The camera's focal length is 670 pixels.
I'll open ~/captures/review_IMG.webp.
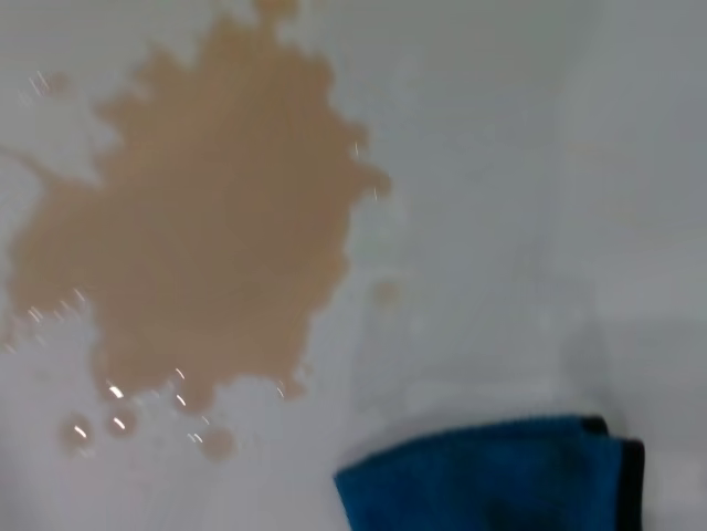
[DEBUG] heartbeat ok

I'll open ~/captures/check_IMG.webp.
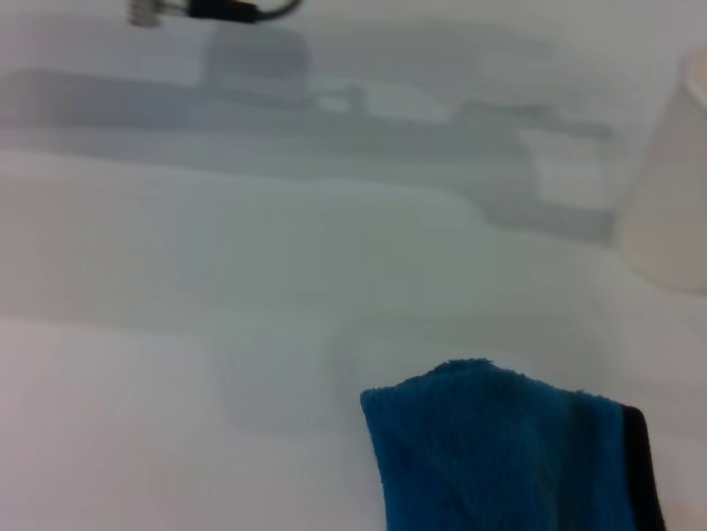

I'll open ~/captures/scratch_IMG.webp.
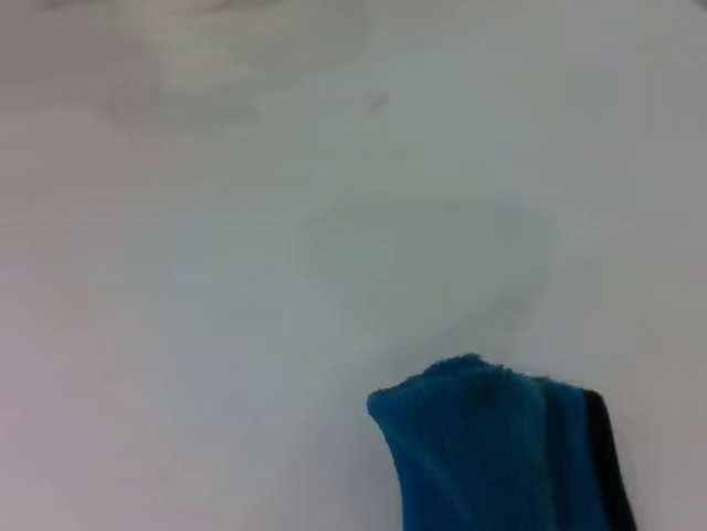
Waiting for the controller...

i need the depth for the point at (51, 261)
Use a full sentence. Along the camera's viewing axis, the point at (51, 261) is 26.8 centimetres out.
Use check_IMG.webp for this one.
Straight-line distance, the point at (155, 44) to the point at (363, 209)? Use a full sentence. distance from the point at (155, 44) to the point at (363, 209) is roughly 15.5 centimetres
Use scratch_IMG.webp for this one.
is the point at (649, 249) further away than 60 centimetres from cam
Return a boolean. False
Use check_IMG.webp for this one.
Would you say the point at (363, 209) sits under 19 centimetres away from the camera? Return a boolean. False
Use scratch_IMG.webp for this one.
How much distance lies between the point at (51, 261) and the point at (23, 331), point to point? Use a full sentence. distance from the point at (51, 261) to the point at (23, 331) is roughly 3.0 centimetres
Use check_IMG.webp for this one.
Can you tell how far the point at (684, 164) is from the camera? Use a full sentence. The point at (684, 164) has a depth from the camera of 24.5 centimetres.
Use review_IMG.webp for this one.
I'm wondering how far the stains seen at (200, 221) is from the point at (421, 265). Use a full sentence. Taking depth into account, the point at (421, 265) and the stains seen at (200, 221) are 9.4 centimetres apart.
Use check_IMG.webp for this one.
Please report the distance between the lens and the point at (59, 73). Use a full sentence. Relative to the camera, the point at (59, 73) sits at a depth of 33.7 centimetres.
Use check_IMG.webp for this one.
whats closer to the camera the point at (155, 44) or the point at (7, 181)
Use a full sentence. In the depth comparison of the point at (155, 44) and the point at (7, 181), the closer one is the point at (7, 181).
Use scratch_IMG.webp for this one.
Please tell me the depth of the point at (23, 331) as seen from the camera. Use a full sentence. The point at (23, 331) lies at roughly 25.5 centimetres from the camera.
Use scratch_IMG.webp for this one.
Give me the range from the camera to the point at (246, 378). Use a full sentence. In camera coordinates, the point at (246, 378) has a depth of 24.4 centimetres.
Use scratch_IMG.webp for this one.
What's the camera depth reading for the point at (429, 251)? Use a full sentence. Measured from the camera, the point at (429, 251) is 27.2 centimetres away.
